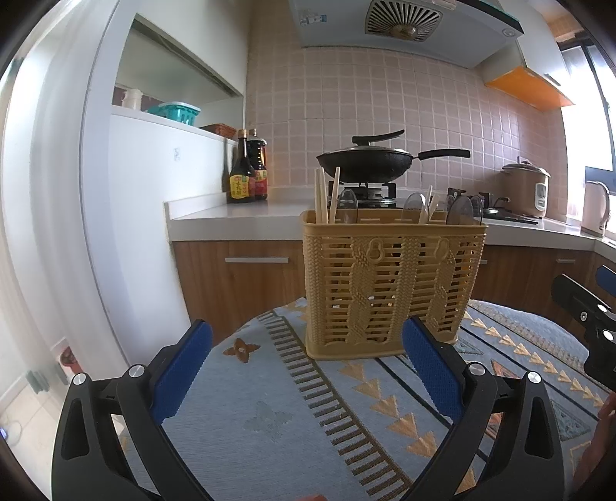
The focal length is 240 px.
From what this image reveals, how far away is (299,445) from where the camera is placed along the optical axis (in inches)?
5.56

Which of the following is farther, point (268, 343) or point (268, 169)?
point (268, 169)

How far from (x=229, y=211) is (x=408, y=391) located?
55.0 centimetres

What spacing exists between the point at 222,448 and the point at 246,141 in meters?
0.877

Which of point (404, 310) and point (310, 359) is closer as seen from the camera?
point (404, 310)

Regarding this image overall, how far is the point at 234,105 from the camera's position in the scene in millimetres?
905

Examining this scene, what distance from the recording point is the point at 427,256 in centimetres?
19.5

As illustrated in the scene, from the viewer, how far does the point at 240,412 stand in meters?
0.171

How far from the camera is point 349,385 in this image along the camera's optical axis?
0.201 m

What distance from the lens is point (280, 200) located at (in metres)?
0.839

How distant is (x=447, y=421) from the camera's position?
14.1 centimetres

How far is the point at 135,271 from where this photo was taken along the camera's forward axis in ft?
1.272

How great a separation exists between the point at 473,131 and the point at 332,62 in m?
0.772

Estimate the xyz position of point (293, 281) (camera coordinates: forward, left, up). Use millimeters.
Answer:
(520, 31, -56)

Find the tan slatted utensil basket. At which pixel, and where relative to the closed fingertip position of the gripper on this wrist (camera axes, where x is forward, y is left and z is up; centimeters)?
(389,285), offset (7.6, -7.5, 0.7)

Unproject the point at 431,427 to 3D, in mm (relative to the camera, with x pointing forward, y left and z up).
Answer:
(140, -104, -146)

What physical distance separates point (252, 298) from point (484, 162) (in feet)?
4.058
